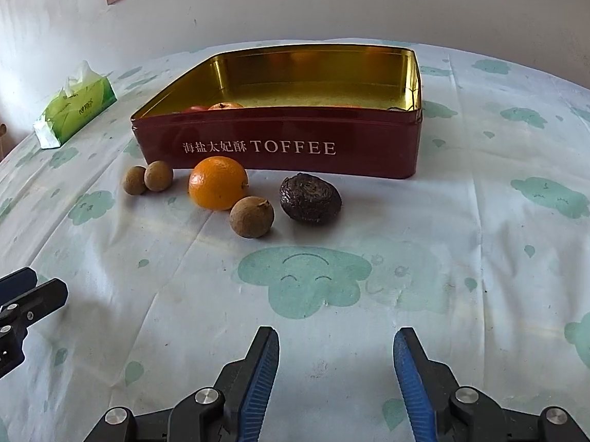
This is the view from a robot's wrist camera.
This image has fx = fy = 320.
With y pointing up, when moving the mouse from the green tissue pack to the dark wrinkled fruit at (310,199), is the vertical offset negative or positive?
negative
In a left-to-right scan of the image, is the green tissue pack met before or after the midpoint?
before
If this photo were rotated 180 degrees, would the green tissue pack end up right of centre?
yes
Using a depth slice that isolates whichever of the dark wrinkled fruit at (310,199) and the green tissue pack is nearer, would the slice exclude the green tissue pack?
yes
